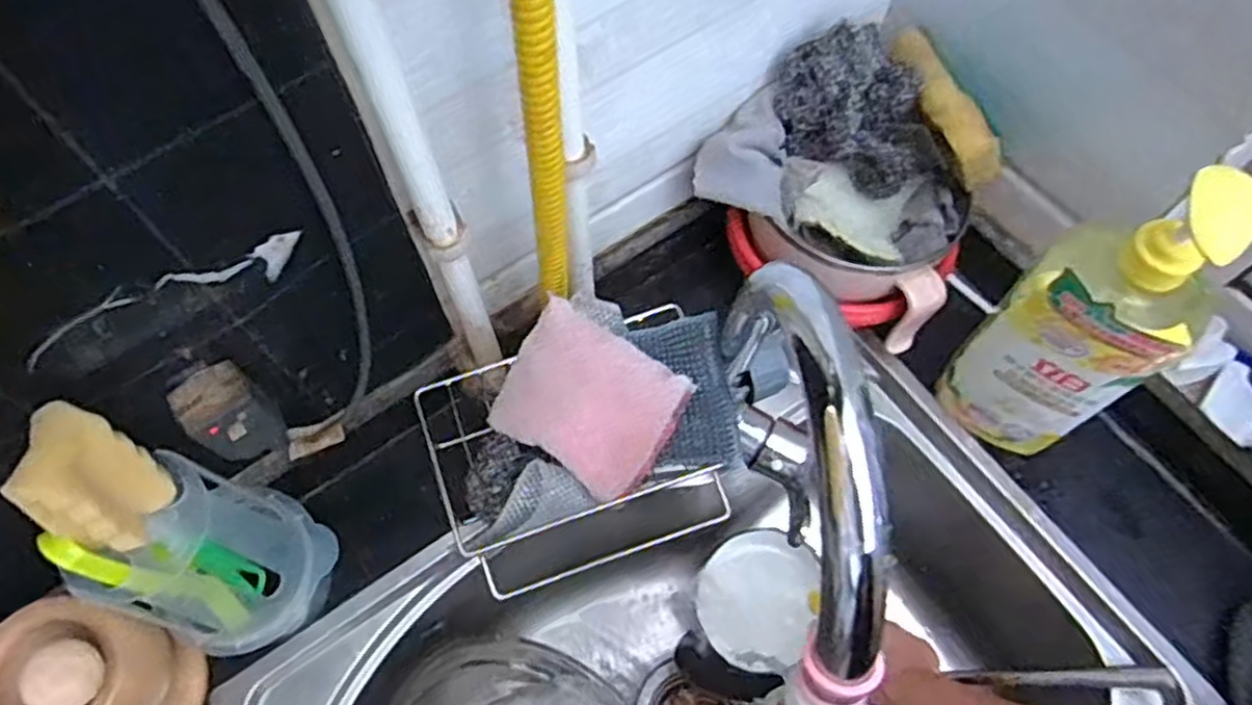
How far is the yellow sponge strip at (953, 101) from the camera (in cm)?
53.8
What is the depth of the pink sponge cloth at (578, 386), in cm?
45.6
